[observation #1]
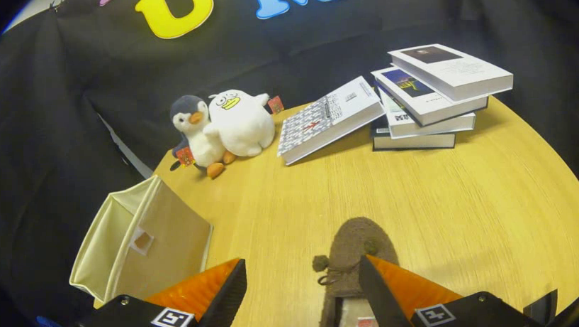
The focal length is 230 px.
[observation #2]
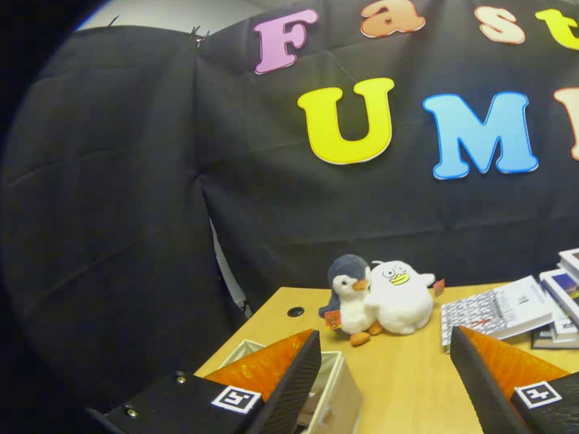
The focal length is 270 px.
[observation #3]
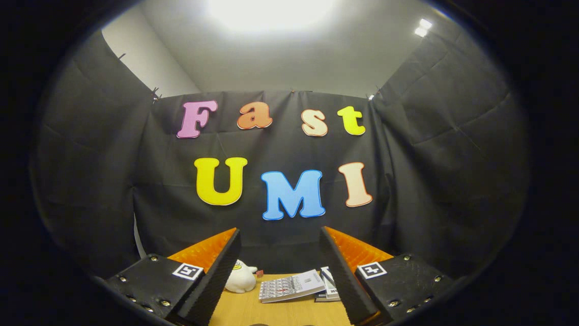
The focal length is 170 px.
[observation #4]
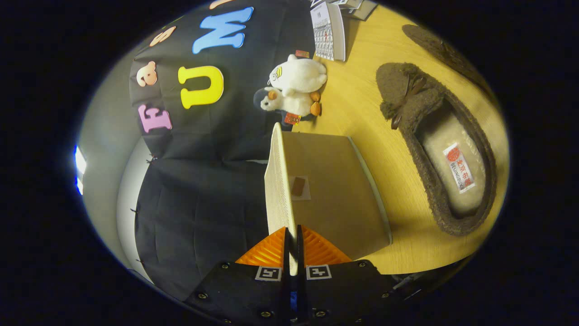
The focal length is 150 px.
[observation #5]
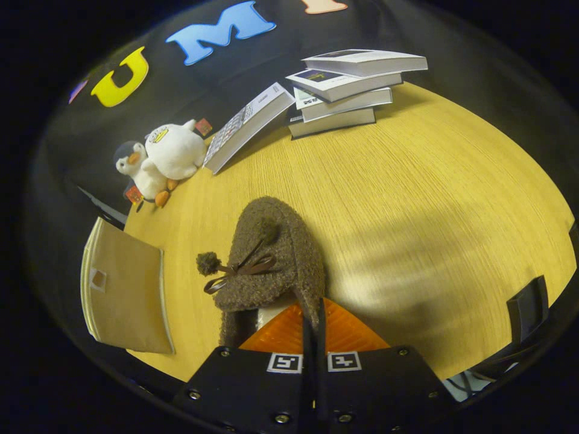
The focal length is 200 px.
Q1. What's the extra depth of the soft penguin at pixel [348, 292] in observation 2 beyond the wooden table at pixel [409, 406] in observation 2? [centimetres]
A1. 22.6 cm.

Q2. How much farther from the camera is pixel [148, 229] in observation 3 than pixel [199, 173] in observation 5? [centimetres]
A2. 22.2 cm.

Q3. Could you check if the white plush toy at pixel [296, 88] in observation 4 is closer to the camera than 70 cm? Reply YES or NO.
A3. YES.

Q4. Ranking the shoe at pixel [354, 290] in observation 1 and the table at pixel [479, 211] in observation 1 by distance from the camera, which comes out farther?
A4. The table.

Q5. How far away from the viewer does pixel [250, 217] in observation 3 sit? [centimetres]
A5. 86.0 cm.

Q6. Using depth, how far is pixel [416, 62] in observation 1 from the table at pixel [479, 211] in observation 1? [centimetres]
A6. 37.8 cm.

